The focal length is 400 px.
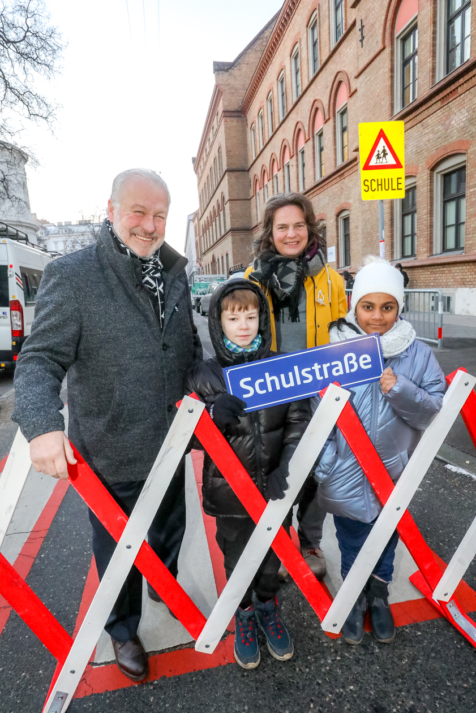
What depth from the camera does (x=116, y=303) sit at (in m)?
1.67

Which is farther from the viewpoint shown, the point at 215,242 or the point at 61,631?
the point at 215,242

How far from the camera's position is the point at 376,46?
42.2ft

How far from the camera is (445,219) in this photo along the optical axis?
11465mm

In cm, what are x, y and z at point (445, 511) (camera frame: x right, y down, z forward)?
(149, 112, 290)

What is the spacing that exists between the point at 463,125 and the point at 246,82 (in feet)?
98.7

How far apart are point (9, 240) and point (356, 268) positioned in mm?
12000

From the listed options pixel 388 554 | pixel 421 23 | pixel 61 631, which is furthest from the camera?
pixel 421 23

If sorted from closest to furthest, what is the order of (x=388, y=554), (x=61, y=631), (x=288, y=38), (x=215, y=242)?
(x=61, y=631), (x=388, y=554), (x=288, y=38), (x=215, y=242)

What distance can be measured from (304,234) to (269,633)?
6.61 ft

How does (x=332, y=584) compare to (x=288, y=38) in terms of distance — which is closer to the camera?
(x=332, y=584)

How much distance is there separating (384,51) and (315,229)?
14.1 m

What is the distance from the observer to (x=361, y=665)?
181 cm

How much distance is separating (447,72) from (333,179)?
656cm

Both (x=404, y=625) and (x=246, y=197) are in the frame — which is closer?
(x=404, y=625)

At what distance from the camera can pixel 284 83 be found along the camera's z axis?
22.6 metres

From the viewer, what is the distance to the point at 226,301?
171 cm

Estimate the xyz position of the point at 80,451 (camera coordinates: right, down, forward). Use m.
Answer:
(-0.69, 0.41, 1.75)

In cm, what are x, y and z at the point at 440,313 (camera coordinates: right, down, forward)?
(387, -83, 769)

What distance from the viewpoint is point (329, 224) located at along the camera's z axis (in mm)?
17941

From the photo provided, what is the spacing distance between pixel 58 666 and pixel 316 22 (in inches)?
907

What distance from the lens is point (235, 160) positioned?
3392 centimetres

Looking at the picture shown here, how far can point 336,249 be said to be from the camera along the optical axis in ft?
57.7
